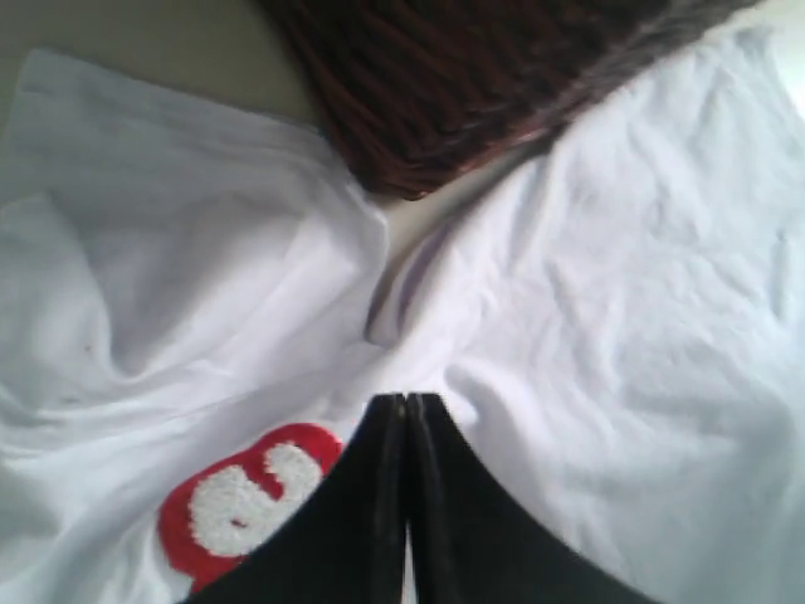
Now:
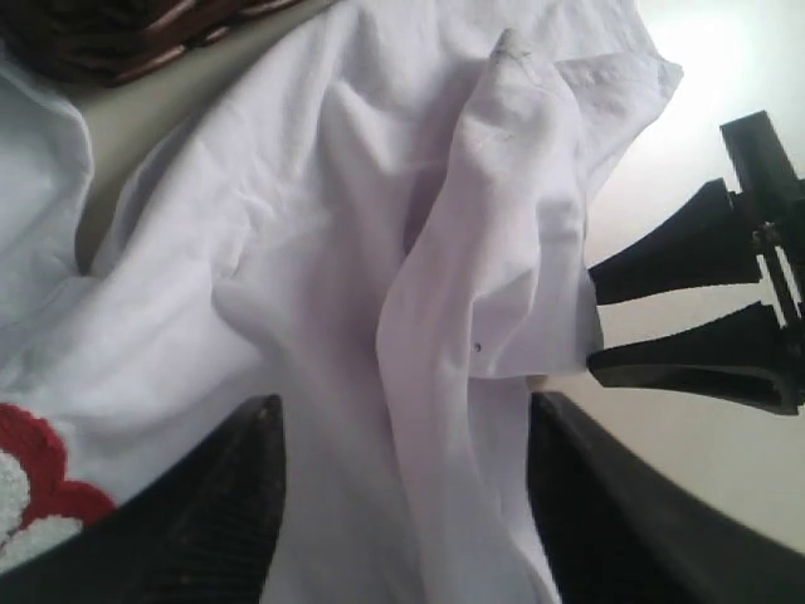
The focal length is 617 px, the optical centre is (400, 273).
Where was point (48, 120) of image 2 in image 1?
[357, 221]
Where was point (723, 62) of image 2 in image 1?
out of view
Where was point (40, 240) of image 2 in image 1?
[345, 310]
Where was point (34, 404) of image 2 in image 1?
[343, 434]
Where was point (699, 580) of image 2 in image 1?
on the gripper
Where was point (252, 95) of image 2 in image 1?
[493, 209]
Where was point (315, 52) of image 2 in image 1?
[539, 176]
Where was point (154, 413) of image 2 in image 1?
hidden
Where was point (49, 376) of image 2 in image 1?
[353, 415]
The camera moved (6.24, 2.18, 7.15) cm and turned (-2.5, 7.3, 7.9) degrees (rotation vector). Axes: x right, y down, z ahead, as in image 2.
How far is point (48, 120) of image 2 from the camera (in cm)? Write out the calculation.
In image 1: (357, 221)
Lens distortion: small
Without the rotation = (357, 221) rotated by (2.5, -7.3, -7.9) degrees = (268, 205)
Disparity in x = 268 - 48 = 220 px
Pixels from centre = 268 - 400 = -132 px
Depth = (focal length × move right - pixels from centre × move ahead) / disparity = (617 × 6.24 - (-132) × 7.15) / 220 = (3850.08 - (-943.8)) / 220 = 4793.88 / 220 = 21.8 cm
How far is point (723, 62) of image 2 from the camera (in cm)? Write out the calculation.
In image 1: out of view, so can't triangulate
Depth by eye ≈ 41.3 cm
